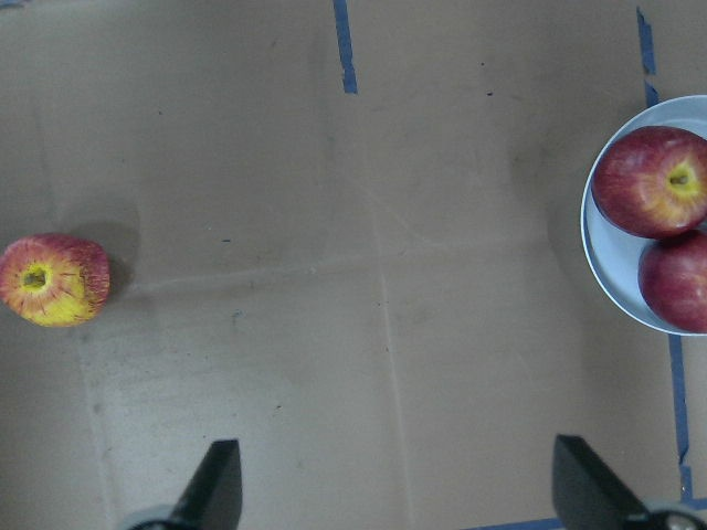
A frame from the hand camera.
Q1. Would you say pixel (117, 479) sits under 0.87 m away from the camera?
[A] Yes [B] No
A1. [A] Yes

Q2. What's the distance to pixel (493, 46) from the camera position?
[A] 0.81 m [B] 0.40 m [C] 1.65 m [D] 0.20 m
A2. [B] 0.40 m

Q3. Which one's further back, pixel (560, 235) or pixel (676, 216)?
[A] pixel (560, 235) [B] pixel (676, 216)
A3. [A] pixel (560, 235)

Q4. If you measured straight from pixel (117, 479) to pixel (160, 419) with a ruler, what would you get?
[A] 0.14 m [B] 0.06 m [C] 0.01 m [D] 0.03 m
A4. [B] 0.06 m

